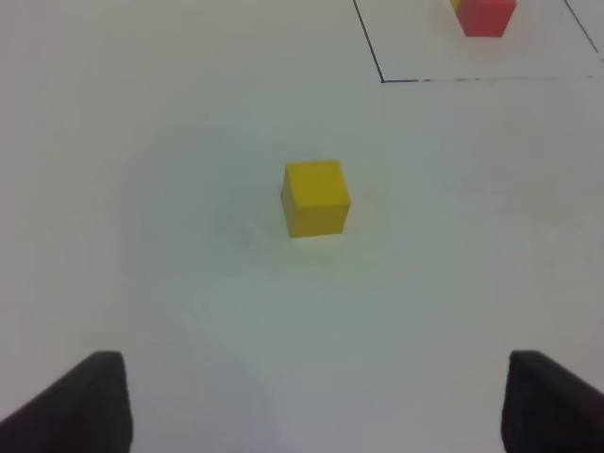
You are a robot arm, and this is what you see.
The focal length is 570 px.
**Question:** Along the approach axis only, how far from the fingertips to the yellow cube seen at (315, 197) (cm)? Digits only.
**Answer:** 26.3

